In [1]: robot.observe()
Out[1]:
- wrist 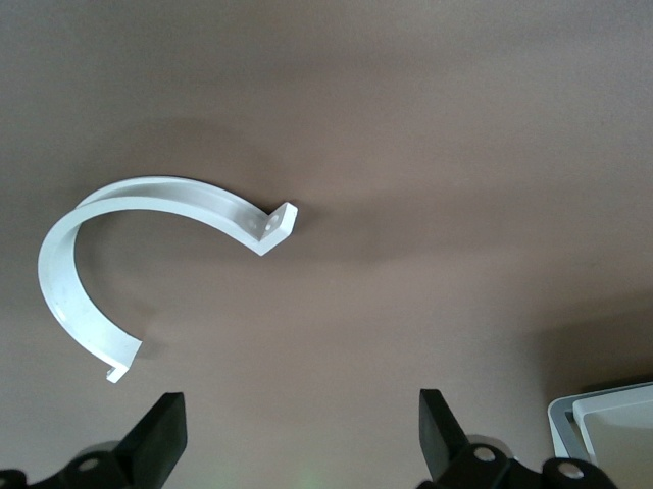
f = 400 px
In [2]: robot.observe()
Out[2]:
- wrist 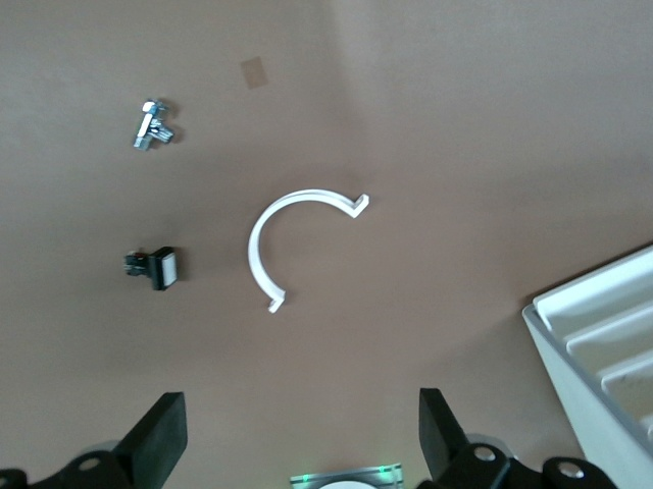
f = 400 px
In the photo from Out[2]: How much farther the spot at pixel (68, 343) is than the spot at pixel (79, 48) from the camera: 14 cm.
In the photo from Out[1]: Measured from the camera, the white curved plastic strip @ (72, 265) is 25 cm away.
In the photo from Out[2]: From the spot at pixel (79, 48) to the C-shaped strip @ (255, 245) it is 29 cm.
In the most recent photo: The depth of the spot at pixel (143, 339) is 57 cm.
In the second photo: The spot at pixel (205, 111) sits 46 cm from the camera.
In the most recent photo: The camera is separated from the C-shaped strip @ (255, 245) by 51 cm.
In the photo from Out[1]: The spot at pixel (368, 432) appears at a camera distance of 37 cm.
